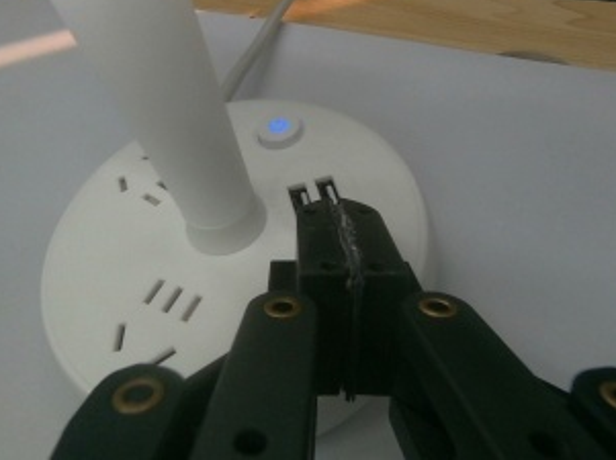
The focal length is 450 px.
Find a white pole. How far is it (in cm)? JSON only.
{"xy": [125, 9], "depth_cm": 7.2}
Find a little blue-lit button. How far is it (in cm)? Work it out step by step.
Pixel: (279, 131)
Endpoints: (258, 131), (301, 131)
Apparent span = 301 - 258 = 43 px
Real span ≈ 1.5 cm
Distance = focal length × real span / apparent span = 450 × 1.5 / 43 = 15.7 cm
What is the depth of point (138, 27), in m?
0.075
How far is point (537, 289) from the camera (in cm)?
13.7
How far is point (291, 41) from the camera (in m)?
0.242
